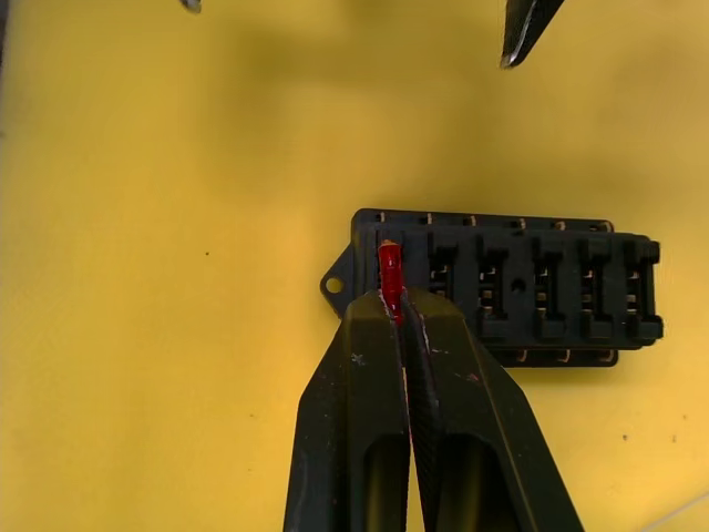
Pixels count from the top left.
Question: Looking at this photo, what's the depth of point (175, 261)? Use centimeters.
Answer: 13.5 cm

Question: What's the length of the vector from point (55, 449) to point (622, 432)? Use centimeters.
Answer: 17.7 cm

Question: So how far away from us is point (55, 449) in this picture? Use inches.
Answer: 4.9 in

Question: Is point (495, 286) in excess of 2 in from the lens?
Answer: yep

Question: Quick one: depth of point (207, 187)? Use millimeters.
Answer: 138 mm

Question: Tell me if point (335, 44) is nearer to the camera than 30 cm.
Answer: yep

